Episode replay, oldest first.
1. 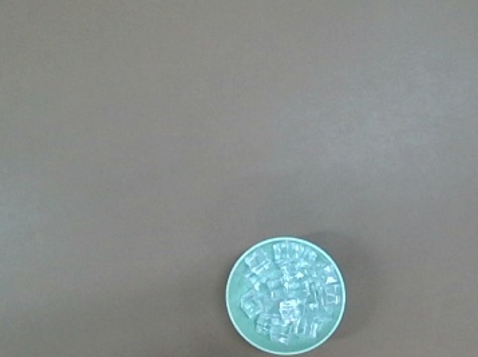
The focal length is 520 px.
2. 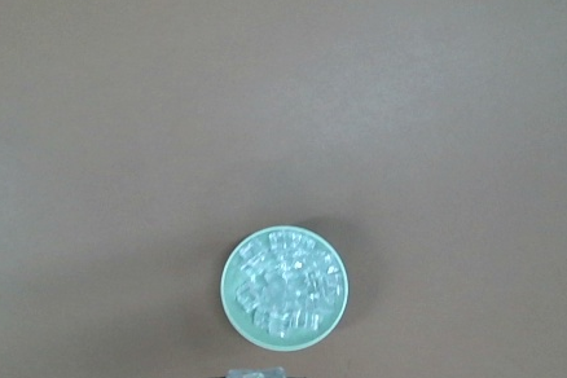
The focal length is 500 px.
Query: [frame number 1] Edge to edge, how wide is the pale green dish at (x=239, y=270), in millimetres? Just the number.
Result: 136
